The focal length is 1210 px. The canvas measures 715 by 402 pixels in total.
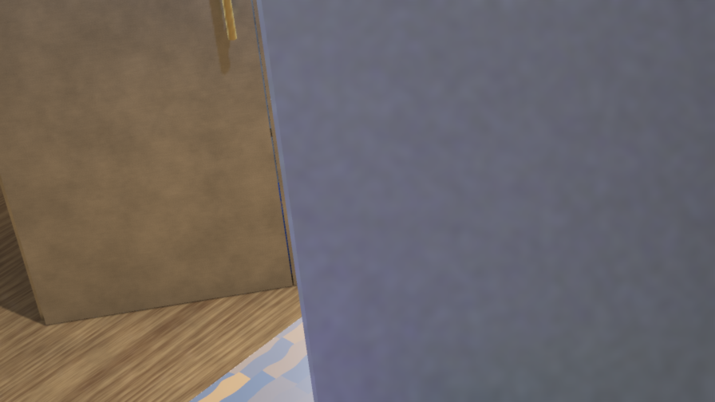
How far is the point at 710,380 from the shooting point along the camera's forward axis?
397 mm

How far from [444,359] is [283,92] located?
0.370 ft

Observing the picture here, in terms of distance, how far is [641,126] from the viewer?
0.35 metres

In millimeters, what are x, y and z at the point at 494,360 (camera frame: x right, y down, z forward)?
(46, 54, 410)

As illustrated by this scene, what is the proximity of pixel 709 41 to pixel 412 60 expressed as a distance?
0.269ft

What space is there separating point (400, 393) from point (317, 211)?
8.1cm

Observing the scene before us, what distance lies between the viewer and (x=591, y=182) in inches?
14.22

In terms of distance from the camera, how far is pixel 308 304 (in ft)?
1.35

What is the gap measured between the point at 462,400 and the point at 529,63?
0.14 metres

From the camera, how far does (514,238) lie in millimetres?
379

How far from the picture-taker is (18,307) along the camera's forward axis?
5.748ft

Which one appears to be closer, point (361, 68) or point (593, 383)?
point (361, 68)

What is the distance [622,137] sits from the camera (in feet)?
1.15

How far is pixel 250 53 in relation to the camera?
1.52 metres

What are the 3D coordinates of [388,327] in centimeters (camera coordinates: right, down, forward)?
(1.0, 4.3, 41.1)

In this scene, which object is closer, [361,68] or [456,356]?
[361,68]

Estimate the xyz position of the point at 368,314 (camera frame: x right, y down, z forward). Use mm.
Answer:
(4, 38, 409)

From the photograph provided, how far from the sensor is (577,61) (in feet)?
1.11

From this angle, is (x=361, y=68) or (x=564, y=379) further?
(x=564, y=379)

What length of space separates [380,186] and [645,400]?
119 mm

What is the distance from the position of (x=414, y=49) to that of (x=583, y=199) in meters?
0.07
